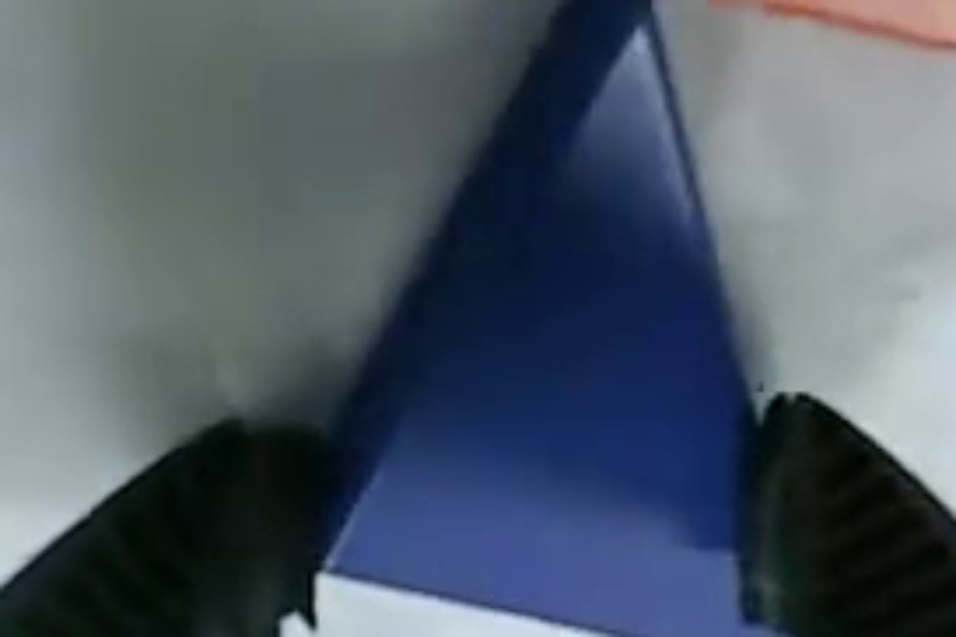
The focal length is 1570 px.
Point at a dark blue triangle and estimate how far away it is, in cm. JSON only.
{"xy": [555, 358], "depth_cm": 11.8}
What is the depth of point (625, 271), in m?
0.116
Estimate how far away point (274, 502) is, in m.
0.118
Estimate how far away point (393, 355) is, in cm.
12.0
